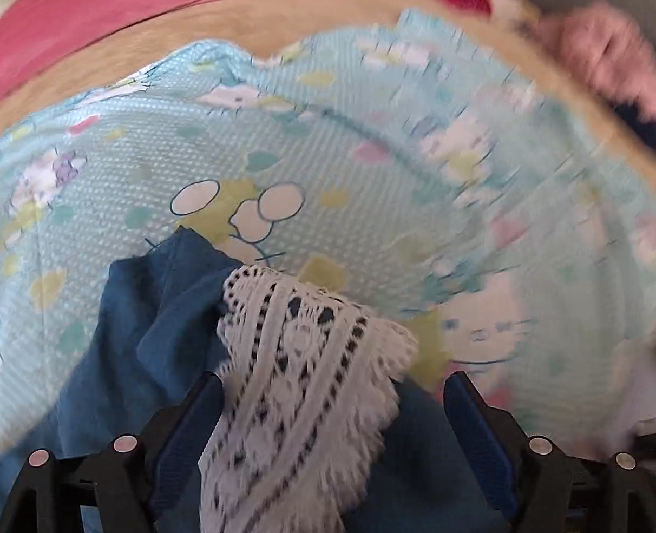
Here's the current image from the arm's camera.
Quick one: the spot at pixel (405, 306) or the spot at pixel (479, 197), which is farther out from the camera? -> The spot at pixel (479, 197).
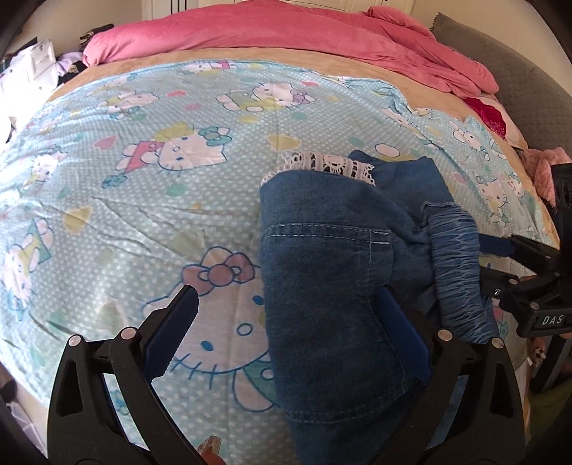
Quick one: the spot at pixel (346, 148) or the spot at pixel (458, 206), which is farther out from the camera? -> The spot at pixel (346, 148).
